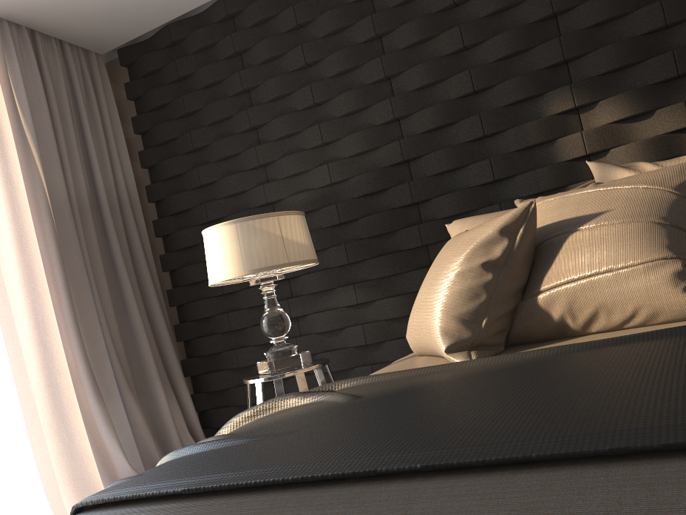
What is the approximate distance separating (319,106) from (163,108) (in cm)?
102

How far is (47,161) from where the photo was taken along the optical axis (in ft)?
11.0

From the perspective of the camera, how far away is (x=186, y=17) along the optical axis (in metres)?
3.69

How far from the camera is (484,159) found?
280cm

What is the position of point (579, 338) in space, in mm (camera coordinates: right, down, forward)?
(599, 206, 1596)

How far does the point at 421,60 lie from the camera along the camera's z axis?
9.58 feet

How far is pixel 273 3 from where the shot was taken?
3295 mm

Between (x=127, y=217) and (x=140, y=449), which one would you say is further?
(x=127, y=217)

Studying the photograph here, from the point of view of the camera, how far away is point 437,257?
191 cm

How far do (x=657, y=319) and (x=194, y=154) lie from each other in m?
2.76

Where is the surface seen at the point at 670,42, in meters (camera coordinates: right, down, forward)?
(1.26, -0.83, 2.38)

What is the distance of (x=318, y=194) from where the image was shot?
324 centimetres

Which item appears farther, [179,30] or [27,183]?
[179,30]

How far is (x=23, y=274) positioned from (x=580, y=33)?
2637mm

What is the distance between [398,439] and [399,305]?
6.68 ft

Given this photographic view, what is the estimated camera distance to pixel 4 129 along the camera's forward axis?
315 cm

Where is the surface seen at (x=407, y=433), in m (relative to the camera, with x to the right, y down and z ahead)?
(0.10, 0.27, 1.01)

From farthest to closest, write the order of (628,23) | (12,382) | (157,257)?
(157,257), (12,382), (628,23)

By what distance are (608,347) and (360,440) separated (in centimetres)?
56

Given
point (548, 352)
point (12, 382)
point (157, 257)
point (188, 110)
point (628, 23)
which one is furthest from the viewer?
point (157, 257)

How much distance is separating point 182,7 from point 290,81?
75cm

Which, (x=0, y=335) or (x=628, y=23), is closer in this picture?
(x=628, y=23)

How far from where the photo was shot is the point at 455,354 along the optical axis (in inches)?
63.9
